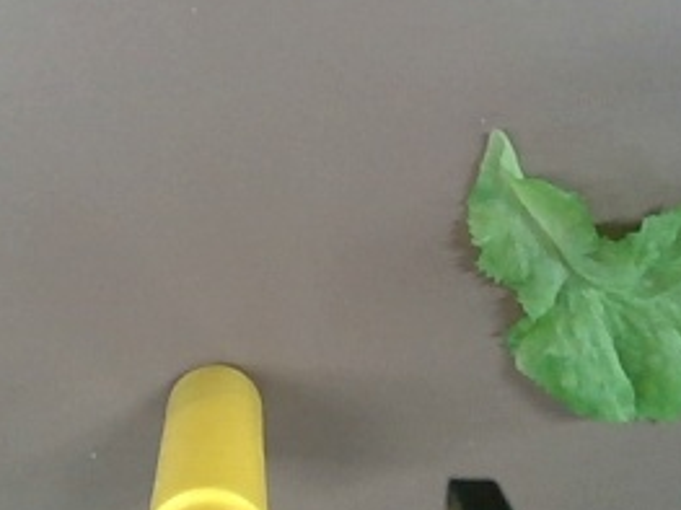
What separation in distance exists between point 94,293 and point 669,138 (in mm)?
292

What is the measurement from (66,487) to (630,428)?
29.0cm

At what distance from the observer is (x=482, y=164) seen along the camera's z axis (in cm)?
49.6

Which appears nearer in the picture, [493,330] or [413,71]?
[413,71]

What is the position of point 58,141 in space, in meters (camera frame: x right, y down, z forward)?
(-0.137, -0.055, 0.471)

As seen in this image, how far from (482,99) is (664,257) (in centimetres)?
11.6

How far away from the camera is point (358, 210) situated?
497 mm

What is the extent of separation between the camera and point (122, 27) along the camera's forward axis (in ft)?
1.510

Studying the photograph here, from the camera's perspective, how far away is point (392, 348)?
1.698 ft

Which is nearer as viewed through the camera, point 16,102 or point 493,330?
point 16,102

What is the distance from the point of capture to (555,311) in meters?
0.507

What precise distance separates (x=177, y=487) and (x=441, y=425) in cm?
18.1

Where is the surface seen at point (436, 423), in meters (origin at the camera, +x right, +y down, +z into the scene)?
(0.047, 0.084, 0.531)

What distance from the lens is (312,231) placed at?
0.497 metres

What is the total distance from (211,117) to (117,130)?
46 mm

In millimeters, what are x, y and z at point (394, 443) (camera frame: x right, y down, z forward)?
(26, 95, 531)

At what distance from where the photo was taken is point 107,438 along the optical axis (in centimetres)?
51.4

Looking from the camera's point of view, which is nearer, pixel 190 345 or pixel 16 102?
pixel 16 102

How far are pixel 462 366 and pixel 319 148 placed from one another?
0.437ft

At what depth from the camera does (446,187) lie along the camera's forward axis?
499mm

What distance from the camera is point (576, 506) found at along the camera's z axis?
1.807 ft
